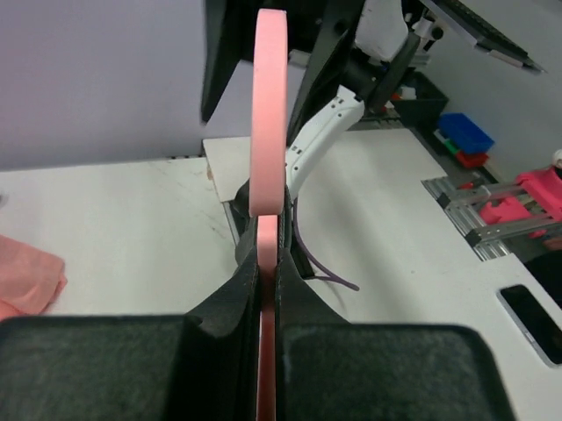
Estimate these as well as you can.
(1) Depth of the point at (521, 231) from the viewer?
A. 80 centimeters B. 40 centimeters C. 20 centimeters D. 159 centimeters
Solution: A
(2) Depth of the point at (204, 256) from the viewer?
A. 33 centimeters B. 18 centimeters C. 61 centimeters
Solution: C
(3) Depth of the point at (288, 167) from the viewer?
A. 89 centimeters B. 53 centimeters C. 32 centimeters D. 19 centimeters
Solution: B
